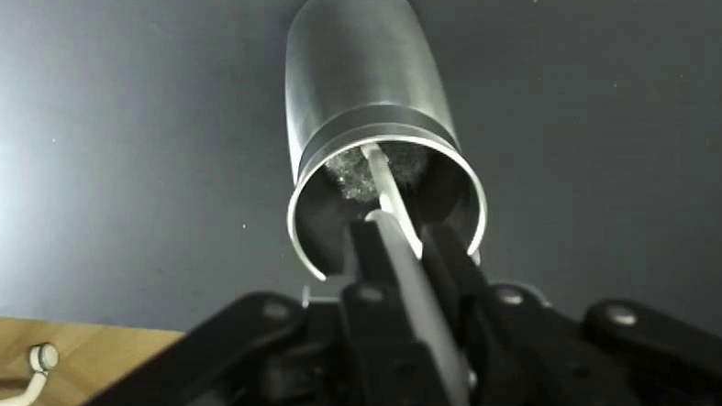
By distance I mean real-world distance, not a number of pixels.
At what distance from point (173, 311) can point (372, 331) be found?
0.530m

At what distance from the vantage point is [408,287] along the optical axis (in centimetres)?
14.7

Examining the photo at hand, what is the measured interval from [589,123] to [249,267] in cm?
29.9

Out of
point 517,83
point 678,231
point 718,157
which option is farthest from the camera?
point 678,231

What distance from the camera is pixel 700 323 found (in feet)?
2.135

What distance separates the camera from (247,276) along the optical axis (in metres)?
0.591

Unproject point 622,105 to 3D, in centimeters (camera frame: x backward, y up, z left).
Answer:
(-52.7, 7.3, -19.3)

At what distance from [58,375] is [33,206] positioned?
1272 millimetres

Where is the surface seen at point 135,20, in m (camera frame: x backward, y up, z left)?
(-0.463, 0.130, 0.161)

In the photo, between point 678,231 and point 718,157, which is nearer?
point 718,157

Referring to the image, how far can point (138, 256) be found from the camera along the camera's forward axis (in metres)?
0.572

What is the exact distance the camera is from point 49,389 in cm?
165.5

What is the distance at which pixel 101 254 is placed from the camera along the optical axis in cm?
56.8

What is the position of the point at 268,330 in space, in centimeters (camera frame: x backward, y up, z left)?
(-11.4, -2.2, 1.6)

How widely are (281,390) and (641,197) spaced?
513 millimetres

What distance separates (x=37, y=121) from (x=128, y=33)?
0.353ft

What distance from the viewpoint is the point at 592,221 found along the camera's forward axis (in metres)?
0.582

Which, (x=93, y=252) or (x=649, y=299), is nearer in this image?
(x=93, y=252)

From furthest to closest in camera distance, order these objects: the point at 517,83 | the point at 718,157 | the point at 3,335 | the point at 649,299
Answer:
the point at 3,335
the point at 649,299
the point at 718,157
the point at 517,83

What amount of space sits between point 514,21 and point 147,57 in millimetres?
263

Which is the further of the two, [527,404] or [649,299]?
[649,299]

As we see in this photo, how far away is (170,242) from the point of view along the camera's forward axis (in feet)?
1.857

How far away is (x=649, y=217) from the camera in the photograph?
584mm
